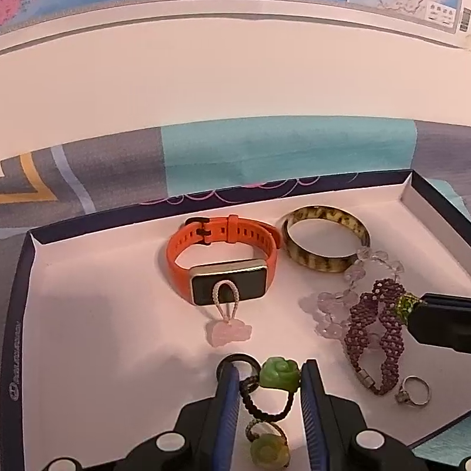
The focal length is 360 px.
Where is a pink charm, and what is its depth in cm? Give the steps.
Location: (223, 332)
Edge pixels: (208, 336), (250, 326)
Size in pixels = √((250 - 208)² + (336 - 326)²) = 43 px
Physical size ≈ 2.3 cm
Distance from the camera = focal length · physical size / size in pixels = 360 · 2.3 / 43 = 19.3 cm
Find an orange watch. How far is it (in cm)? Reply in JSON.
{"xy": [252, 277], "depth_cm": 19.3}
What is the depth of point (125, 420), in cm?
15.0
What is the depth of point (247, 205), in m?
0.244
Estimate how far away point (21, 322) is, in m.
0.159
